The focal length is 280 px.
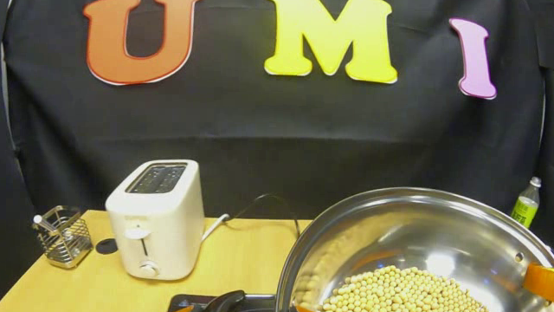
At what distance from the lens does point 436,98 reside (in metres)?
0.66

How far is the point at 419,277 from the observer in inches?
8.29

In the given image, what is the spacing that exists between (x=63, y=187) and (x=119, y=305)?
48.3 cm

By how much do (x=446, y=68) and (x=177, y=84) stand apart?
70.8 cm

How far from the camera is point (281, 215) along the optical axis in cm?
67.7

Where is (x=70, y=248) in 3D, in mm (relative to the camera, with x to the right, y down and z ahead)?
(-348, 167, 347)

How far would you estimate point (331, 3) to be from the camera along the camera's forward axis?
59.5 centimetres

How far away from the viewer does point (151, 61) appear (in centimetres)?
56.4

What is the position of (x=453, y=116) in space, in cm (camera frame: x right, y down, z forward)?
(50.5, -14.4, 67.4)

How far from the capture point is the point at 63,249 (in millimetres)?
330

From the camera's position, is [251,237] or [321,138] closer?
[251,237]

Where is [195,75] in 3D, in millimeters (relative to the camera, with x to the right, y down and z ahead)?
(-183, -214, 595)

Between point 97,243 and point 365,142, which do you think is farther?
point 365,142

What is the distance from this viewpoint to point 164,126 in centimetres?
60.5

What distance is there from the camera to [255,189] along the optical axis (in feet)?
2.19

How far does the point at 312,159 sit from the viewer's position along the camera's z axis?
66.9 cm

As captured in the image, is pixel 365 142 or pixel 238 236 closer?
pixel 238 236

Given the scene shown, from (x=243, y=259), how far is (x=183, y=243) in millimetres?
130

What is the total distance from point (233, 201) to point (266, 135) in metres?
0.20

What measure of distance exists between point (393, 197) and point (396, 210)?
1.4cm

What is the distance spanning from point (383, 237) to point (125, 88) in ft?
2.03
